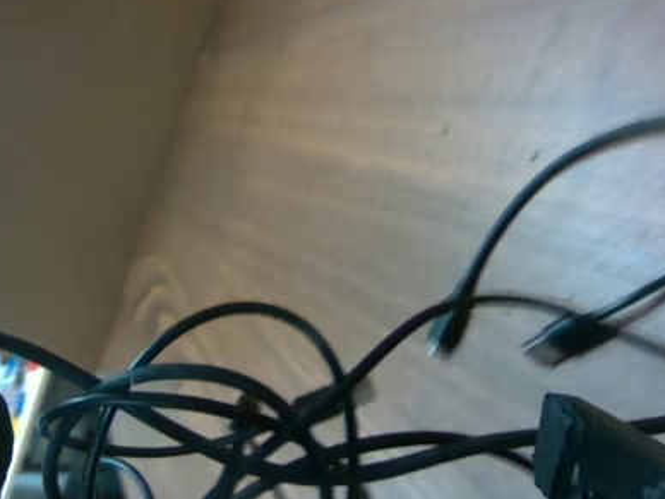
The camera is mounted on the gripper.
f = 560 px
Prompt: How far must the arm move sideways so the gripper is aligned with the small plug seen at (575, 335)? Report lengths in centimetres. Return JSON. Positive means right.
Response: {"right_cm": 11.7}

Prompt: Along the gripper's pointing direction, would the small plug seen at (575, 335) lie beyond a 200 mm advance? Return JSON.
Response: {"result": false}

